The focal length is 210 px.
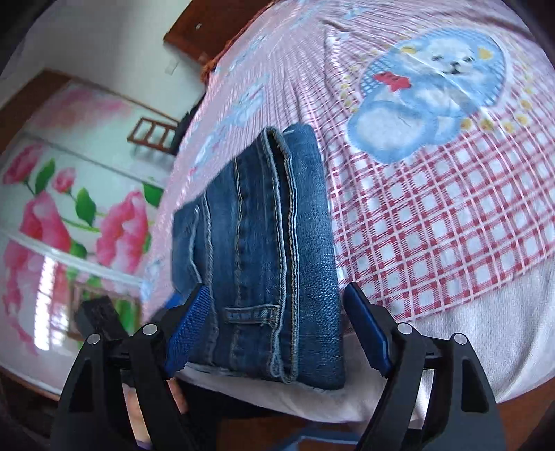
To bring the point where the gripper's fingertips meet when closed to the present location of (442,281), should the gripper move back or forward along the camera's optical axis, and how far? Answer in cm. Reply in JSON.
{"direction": "back", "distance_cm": 4.2}

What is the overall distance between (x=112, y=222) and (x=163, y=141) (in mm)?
880

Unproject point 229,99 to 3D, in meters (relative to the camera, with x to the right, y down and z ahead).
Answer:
(-0.145, -0.400, 0.543)

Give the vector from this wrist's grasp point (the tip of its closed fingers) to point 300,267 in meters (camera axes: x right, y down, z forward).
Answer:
(0.014, -0.013, 0.014)

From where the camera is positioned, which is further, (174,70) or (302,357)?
(174,70)

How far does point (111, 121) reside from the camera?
1554mm

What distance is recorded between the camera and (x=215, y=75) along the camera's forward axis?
1107mm

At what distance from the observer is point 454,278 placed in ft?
0.269

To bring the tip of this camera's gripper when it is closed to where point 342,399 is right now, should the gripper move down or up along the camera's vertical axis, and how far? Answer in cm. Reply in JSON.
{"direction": "down", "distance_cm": 8.2}

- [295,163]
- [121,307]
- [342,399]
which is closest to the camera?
[342,399]

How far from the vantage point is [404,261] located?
10.9 cm

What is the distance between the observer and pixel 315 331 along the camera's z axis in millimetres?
126

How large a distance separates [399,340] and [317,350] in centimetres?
6.7

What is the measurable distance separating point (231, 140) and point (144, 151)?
1.988 meters

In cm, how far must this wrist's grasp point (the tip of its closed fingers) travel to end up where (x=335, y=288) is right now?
3.6

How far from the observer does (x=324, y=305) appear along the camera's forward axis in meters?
0.129

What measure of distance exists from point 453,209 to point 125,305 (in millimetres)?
1641

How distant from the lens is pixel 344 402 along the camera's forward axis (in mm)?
112

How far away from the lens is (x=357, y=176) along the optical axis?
0.150 m

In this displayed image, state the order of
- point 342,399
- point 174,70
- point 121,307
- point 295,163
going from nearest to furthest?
point 342,399 < point 295,163 < point 121,307 < point 174,70

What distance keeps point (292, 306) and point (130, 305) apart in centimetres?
153.5

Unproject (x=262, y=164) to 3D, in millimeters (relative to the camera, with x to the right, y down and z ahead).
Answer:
(-14, -60, 181)

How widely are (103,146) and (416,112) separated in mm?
2338

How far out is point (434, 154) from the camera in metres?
0.106

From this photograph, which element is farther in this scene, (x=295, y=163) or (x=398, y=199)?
(x=295, y=163)

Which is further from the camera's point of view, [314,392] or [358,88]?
[358,88]

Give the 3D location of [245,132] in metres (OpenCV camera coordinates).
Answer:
(-0.054, -0.169, 0.331)
